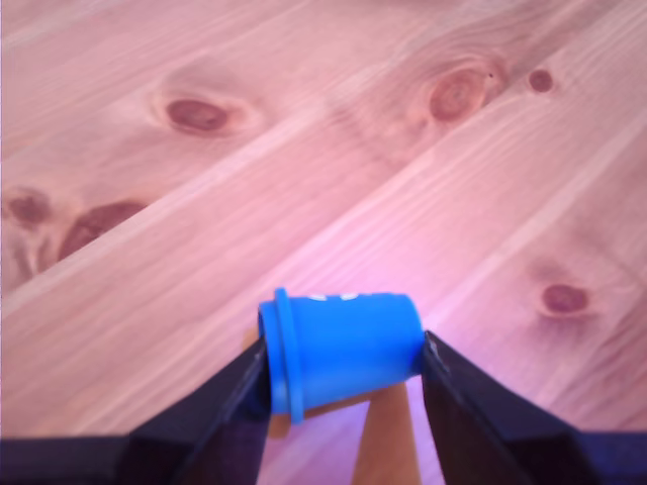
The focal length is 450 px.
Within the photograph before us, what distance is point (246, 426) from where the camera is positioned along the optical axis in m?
0.096

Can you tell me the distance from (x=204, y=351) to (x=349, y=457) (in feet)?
0.177

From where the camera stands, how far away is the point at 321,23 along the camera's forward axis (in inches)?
8.09

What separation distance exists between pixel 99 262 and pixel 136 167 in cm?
3.8

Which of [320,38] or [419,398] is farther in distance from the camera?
[320,38]

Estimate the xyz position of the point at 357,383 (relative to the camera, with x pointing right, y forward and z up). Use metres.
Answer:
(0.008, 0.119, -0.036)

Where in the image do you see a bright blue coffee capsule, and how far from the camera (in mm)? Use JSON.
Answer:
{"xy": [339, 350], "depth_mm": 115}

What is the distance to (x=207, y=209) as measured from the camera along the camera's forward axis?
0.534ft

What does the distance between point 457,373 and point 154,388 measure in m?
0.090

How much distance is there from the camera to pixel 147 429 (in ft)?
0.261

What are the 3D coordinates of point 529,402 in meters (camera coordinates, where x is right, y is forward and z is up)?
(0.038, 0.086, -0.029)

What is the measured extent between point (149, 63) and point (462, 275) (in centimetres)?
15.0

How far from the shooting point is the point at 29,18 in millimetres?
191

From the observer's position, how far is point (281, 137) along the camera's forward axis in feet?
0.585

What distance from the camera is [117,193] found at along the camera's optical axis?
0.162 metres

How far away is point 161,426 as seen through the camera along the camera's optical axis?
8.1cm

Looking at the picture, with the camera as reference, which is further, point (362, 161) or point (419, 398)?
point (362, 161)
